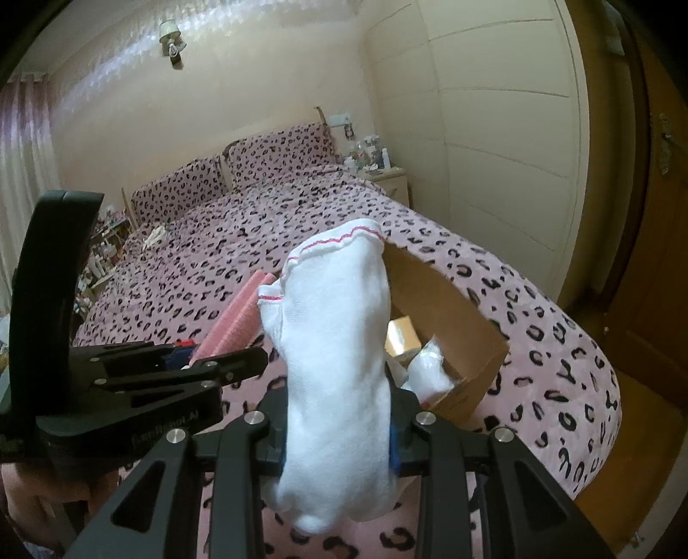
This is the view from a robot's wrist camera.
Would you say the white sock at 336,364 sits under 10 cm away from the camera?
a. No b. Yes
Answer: b. Yes
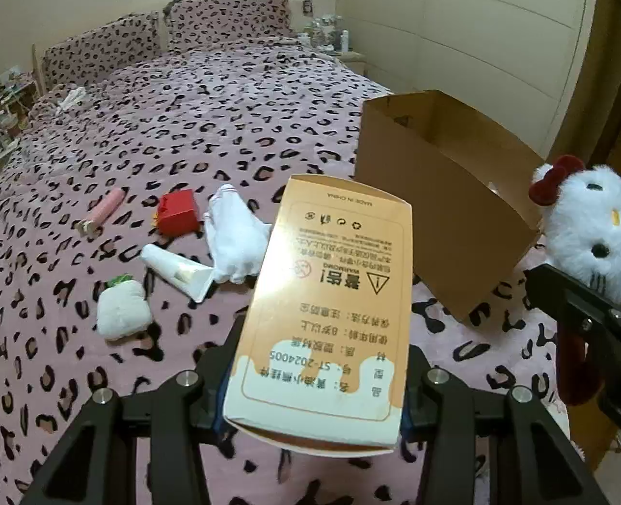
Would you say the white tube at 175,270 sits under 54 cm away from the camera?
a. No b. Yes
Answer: b. Yes
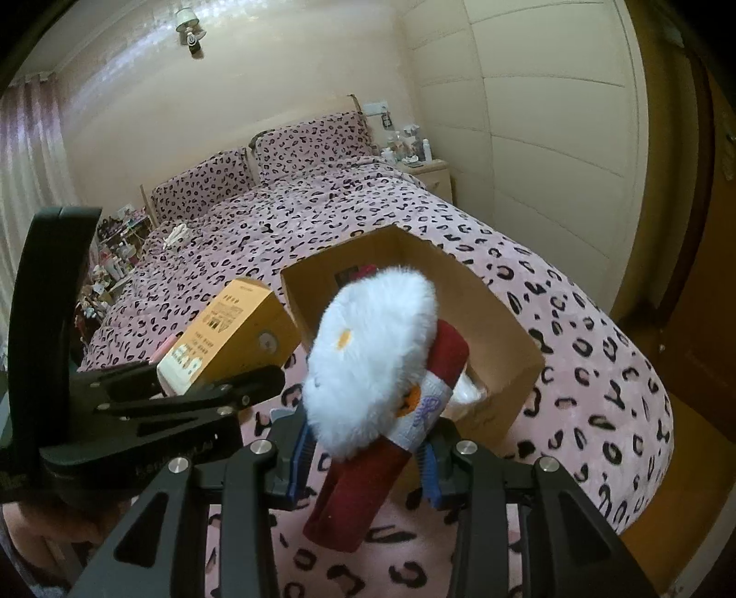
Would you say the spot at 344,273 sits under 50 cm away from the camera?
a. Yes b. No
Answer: a. Yes
